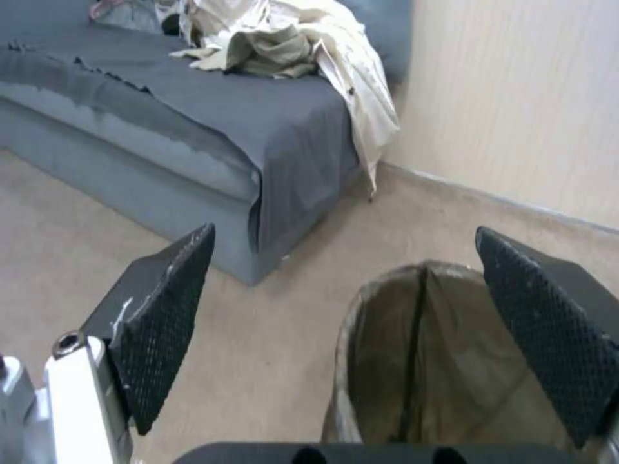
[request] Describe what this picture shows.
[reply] A gripper's two dark textured fingers are held over an open brownish fabric bin on a beige floor, with crumpled light-coloured cloth on a grey couch or bed behind it.
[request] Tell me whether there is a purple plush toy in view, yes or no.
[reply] No, there isn't one.
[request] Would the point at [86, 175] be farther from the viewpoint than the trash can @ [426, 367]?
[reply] yep
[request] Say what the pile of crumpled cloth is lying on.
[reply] A grey couch or bed
